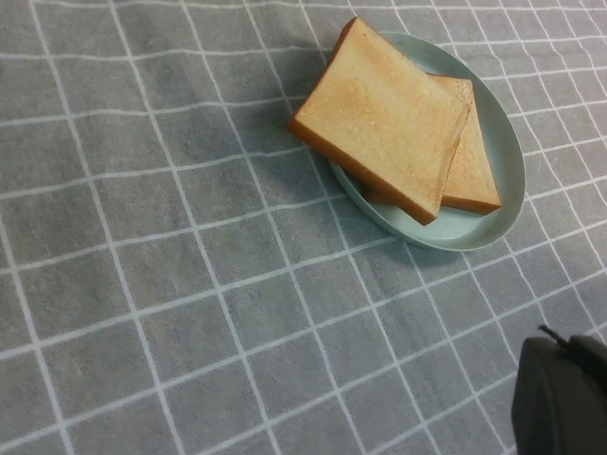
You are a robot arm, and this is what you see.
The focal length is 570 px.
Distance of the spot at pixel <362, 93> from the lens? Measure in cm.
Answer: About 39.9 cm from the camera.
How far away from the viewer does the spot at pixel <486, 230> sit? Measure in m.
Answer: 0.445 m from the camera.
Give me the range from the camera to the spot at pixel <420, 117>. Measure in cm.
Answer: About 42.0 cm from the camera.
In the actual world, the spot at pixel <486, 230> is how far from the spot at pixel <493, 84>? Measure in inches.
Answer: Somewhere around 7.2 in.
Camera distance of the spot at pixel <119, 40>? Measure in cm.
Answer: Somewhere near 36.8 cm.
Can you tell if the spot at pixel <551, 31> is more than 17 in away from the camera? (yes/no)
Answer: Yes
